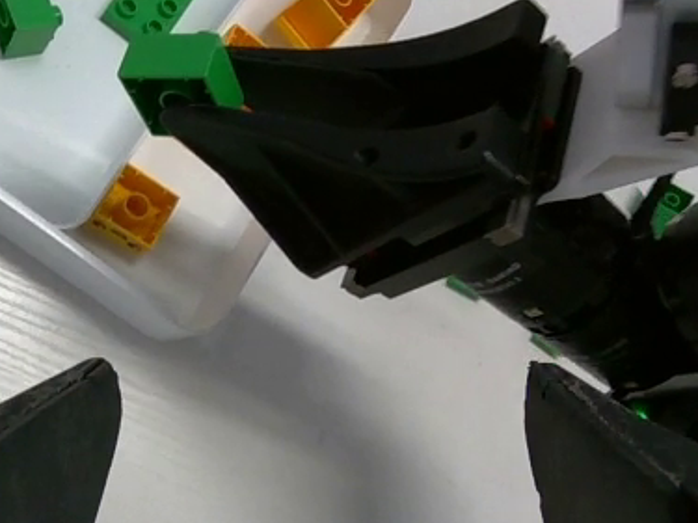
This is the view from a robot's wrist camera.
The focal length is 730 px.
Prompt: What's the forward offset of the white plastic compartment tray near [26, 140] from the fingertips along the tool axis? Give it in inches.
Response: ~7.6in.

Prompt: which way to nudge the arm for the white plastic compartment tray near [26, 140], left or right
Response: Left.

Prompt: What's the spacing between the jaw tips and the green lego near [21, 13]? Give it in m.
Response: ~0.260m.

